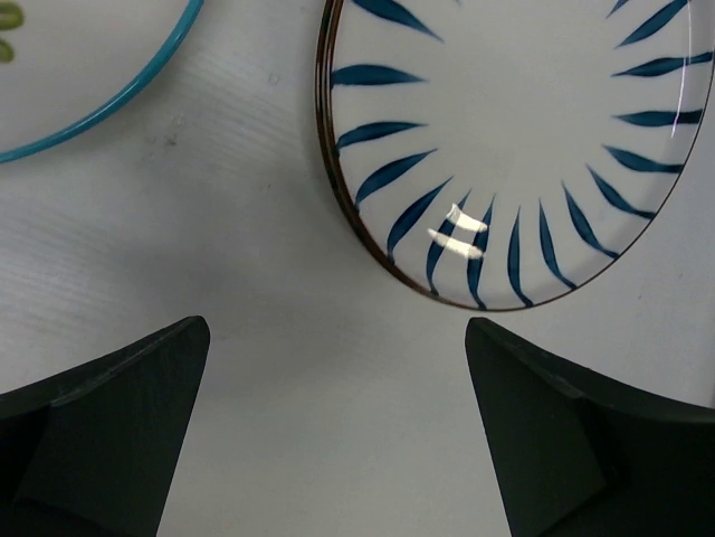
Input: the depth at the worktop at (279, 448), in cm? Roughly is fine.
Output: 22 cm
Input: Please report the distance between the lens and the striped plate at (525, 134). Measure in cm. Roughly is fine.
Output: 21 cm
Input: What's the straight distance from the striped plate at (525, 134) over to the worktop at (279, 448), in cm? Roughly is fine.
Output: 20 cm
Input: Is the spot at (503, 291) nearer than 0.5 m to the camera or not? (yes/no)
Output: Yes
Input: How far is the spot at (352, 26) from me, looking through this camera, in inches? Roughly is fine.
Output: 6 in
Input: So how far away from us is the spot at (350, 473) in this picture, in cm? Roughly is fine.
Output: 24 cm
